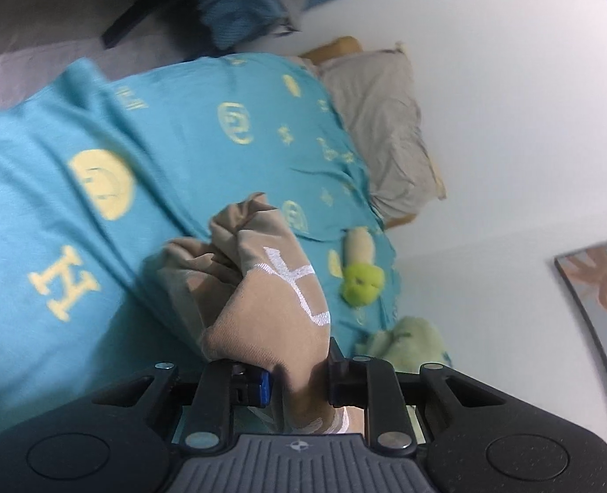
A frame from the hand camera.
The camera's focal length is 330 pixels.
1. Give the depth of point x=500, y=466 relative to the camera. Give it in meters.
0.044
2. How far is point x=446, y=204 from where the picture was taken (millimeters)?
1446
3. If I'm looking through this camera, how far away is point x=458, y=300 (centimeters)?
127.5
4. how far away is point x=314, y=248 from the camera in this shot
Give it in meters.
0.638
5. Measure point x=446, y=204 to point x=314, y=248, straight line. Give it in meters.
1.061
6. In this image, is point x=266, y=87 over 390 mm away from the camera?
Yes.
